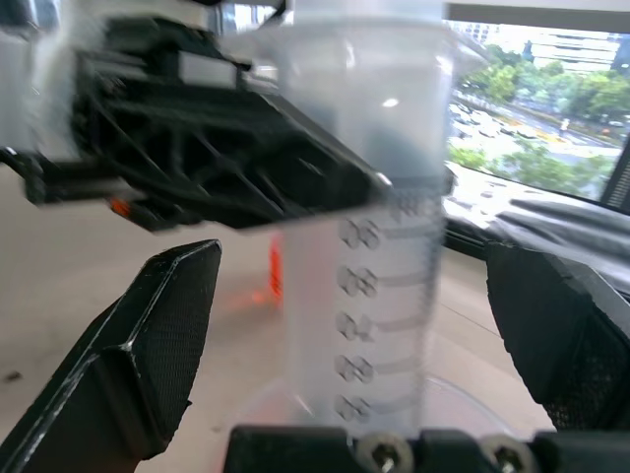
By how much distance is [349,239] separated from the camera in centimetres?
9.9

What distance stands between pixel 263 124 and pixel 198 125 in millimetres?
15

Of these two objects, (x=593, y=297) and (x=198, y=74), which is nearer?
(x=593, y=297)

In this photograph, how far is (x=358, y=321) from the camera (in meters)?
0.107

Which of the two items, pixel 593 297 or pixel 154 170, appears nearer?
pixel 593 297

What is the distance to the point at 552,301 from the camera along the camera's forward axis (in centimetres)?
7.4

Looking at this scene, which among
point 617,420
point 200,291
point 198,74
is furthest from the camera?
point 198,74

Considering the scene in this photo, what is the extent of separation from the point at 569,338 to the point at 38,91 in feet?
0.481

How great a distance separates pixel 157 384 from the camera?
0.065 metres

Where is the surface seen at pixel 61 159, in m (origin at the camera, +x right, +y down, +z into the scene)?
(-0.069, -0.021, 0.106)

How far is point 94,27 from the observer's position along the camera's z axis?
0.112 m

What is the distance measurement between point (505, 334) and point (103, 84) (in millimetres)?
118

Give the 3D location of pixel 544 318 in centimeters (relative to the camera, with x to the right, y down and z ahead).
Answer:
(4.6, 1.6, 7.6)

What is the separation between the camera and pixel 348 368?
11.2 centimetres

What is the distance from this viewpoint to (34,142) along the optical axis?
0.394 feet

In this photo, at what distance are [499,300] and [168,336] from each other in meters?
0.075

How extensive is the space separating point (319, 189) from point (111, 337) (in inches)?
1.79

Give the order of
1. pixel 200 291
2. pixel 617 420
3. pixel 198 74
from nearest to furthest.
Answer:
pixel 617 420 < pixel 200 291 < pixel 198 74

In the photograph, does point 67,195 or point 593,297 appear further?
point 67,195

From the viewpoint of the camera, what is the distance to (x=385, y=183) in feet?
0.260

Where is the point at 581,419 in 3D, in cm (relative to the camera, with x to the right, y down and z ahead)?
(4.7, 3.2, 6.6)

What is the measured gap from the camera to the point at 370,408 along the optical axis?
0.373 ft

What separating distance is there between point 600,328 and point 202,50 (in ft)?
0.389
